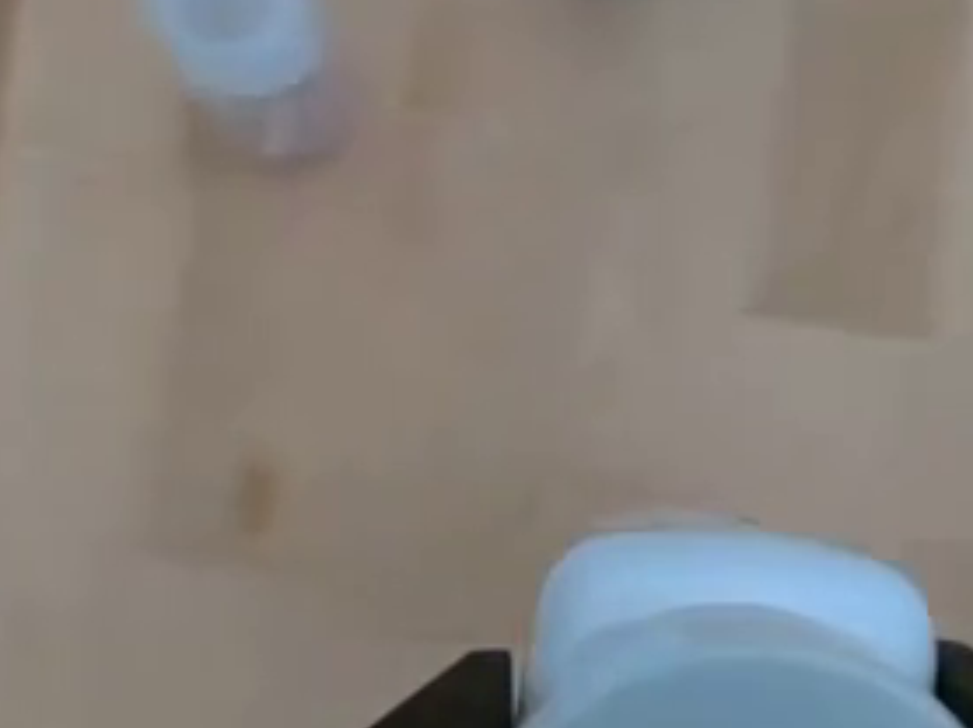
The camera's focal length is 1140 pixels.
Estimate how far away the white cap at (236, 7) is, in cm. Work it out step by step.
Physical size ≈ 3.2 cm
Endpoints: (145, 7), (316, 7)
Size in the image = 316 − 145 = 171 px
Distance = focal length × physical size ÷ size in the image = 1140 × 3.2 ÷ 171 = 21.3 cm
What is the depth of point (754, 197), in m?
0.285
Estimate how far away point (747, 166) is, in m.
0.285
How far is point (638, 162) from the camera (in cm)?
28.3
